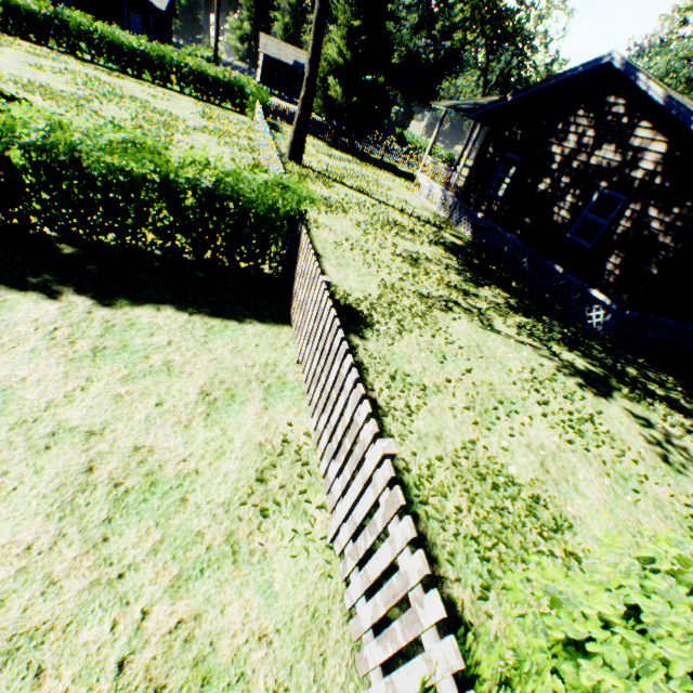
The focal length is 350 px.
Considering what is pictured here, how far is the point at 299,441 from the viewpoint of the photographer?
13.1ft

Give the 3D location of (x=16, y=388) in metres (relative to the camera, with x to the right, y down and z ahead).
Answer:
(-3.27, 0.41, 3.44)

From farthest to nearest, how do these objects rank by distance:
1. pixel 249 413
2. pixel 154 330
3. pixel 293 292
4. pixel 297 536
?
pixel 293 292, pixel 154 330, pixel 249 413, pixel 297 536

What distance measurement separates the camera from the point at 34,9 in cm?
1988

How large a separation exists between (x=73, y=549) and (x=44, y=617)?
42 centimetres

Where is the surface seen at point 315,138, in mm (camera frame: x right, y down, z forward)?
(-2473, -16703, 27766)

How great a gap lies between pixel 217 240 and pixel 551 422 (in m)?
6.38

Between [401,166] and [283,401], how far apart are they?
106 feet

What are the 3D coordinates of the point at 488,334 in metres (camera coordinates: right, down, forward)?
(3.34, -0.29, 8.12)

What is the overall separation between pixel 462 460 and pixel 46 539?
4288mm

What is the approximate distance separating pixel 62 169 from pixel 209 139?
1255cm

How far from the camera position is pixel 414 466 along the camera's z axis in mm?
4262

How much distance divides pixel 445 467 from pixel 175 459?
123 inches

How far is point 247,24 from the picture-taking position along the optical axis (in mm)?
69625

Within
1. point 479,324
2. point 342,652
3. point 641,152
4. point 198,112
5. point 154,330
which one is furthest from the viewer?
point 198,112

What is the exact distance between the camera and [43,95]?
39.3ft

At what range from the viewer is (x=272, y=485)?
3.48 m

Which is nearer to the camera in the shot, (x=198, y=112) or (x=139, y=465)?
(x=139, y=465)

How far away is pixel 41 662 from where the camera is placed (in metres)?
2.12

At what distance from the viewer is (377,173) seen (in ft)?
75.3

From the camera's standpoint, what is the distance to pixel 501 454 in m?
4.95

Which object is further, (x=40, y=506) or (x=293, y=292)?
(x=293, y=292)

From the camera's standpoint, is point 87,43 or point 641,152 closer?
point 641,152
